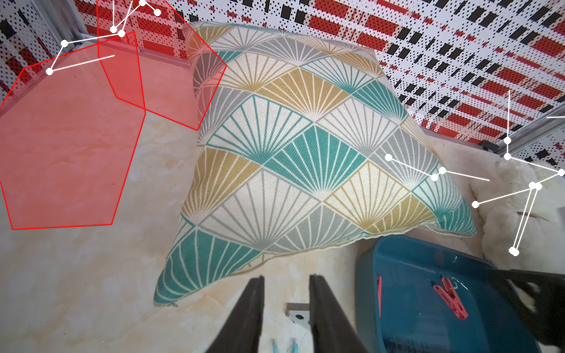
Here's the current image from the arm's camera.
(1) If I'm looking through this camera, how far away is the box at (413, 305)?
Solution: About 31.2 centimetres.
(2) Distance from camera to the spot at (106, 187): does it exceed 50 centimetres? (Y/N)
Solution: N
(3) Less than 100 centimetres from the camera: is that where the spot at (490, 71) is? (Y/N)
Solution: Y
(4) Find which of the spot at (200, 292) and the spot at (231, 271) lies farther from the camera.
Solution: It would be the spot at (200, 292).
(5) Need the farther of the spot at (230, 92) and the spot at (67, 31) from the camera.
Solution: It's the spot at (67, 31).
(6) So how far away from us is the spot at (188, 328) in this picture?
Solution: Its depth is about 23.5 centimetres.
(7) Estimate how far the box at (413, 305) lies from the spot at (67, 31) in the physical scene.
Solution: The distance is about 80.9 centimetres.
